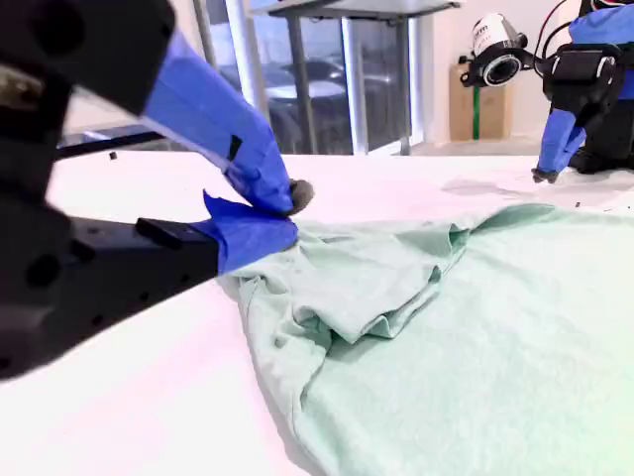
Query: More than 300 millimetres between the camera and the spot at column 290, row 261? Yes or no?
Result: No.
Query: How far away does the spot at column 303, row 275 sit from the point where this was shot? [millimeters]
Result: 195
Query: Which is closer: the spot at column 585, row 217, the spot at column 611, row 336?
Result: spot at column 611, row 336
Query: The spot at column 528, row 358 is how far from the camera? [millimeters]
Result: 136
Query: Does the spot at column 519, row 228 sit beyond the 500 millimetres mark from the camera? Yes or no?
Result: No.
